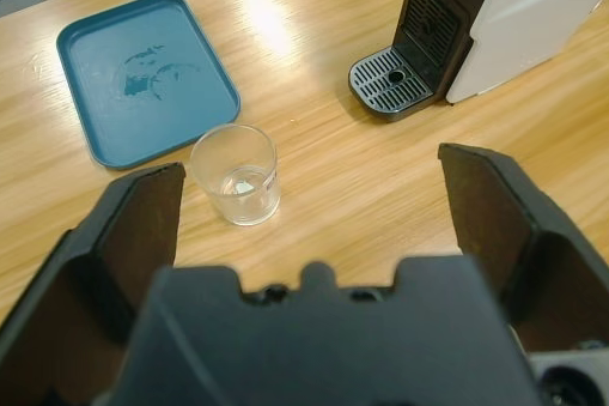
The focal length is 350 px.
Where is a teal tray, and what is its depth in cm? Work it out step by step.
Pixel: (144, 76)
Edge pixels: (75, 106), (212, 49)
Apparent size = √((212 − 75)² + (106 − 49)²) = 148 px
Actual size ≈ 17.4 cm
Depth = focal length × actual size / apparent size = 350 × 17.4 / 148 = 41.1 cm
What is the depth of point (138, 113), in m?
0.413
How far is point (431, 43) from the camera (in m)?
0.365
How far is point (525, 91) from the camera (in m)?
0.432
